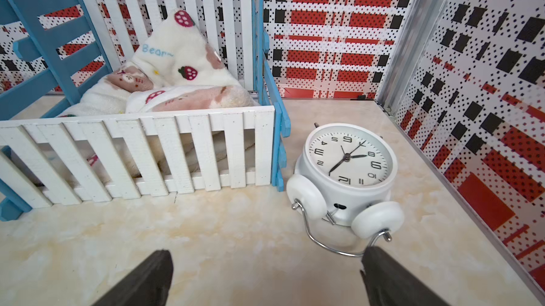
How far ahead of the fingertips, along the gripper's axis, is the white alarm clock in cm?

~10.6 cm

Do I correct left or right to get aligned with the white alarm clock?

right

